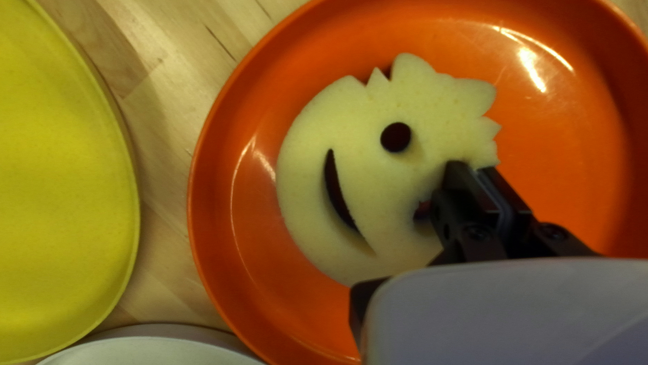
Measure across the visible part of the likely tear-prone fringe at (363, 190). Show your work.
Actual size ≈ 10.3 cm
Endpoints: (315, 265), (441, 73)
Size in pixels = √((441 − 315)² + (265 − 73)²) = 230 px
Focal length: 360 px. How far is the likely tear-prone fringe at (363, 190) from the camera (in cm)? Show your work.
Distance = focal length × actual size / size in pixels = 360 × 10.3 / 230 = 16.1 cm
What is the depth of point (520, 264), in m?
0.079
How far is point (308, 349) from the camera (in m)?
0.237
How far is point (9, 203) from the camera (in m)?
0.208
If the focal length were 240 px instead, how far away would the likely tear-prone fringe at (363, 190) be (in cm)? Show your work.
Distance = focal length × actual size / size in pixels = 240 × 10.3 / 230 = 10.7 cm
